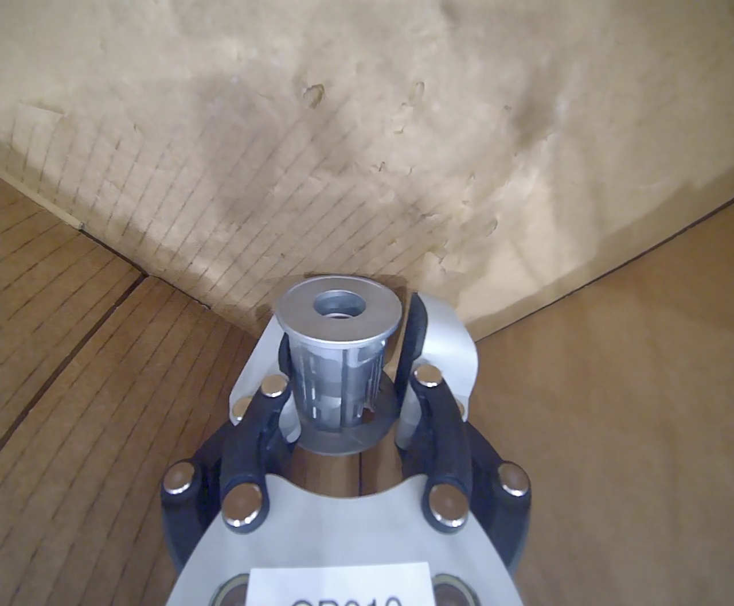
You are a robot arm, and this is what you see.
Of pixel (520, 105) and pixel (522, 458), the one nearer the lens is pixel (520, 105).
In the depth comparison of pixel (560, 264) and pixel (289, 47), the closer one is pixel (289, 47).
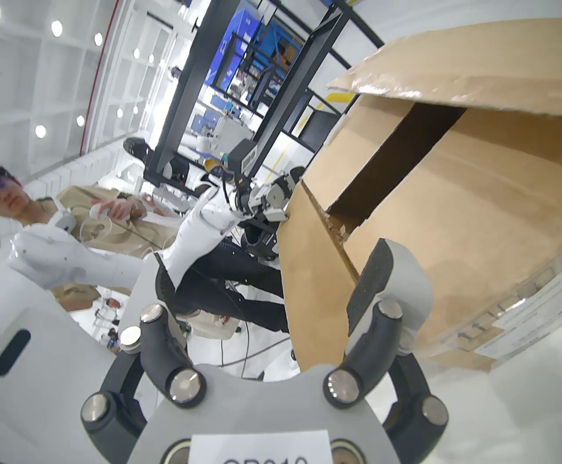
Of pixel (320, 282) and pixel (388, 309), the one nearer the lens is pixel (388, 309).
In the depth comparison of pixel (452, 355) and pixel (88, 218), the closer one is pixel (452, 355).
